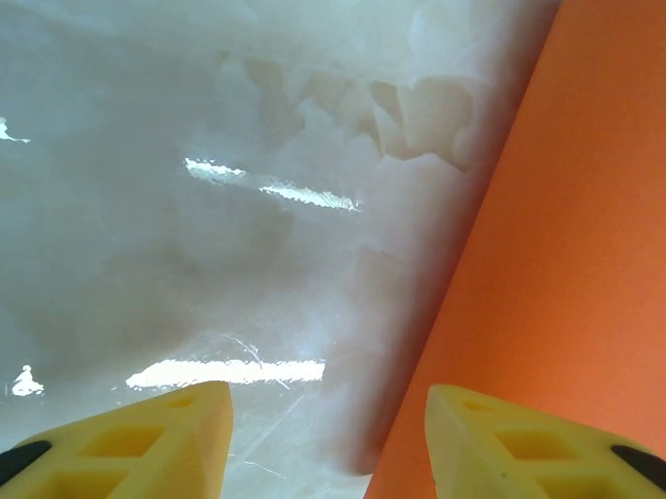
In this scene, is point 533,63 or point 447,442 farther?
point 533,63

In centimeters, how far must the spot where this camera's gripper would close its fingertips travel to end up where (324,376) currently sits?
4.0

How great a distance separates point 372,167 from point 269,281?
0.045 metres

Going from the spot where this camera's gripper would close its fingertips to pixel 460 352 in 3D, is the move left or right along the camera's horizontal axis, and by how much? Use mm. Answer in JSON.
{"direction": "right", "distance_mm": 40}

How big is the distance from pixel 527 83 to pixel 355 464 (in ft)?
0.489

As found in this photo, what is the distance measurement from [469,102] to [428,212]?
3.8cm

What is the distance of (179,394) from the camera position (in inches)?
3.21

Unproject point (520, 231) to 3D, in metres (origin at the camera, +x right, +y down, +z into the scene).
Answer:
(0.056, -0.006, 0.118)

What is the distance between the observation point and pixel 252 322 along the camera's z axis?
0.382 feet

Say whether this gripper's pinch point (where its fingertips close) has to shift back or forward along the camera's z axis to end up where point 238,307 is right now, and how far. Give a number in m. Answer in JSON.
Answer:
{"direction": "forward", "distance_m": 0.020}

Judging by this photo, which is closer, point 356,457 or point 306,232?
point 306,232

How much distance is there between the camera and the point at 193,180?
0.100 m

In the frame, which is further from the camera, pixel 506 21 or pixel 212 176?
pixel 506 21

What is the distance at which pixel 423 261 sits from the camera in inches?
5.49

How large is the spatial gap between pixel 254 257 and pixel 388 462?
0.086m

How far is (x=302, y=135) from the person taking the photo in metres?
0.110

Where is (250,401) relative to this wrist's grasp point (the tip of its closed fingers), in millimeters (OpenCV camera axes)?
(-24, 10, 29)

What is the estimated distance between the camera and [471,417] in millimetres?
73

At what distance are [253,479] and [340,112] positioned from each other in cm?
11.6

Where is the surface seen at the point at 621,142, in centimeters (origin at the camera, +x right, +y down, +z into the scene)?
(7.4, -2.8, 10.2)

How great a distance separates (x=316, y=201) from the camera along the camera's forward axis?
116 mm

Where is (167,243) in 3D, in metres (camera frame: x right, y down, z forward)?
(-0.039, -0.002, 0.101)

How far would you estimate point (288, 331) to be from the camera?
0.123 meters

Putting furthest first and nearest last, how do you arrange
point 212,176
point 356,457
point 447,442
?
point 356,457
point 212,176
point 447,442

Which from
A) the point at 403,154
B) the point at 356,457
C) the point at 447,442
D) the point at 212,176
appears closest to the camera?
the point at 447,442

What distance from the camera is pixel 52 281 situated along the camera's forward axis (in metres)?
0.092

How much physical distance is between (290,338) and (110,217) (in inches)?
2.35
